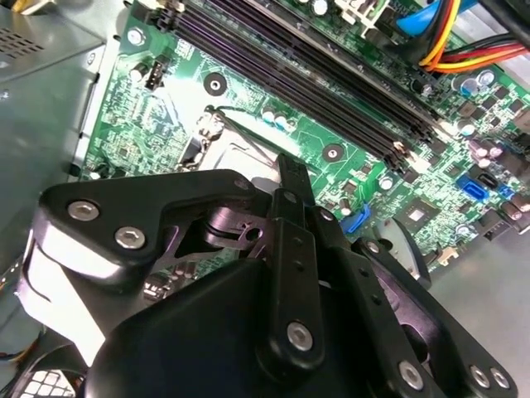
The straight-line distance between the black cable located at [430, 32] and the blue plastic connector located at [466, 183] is 4 inches.
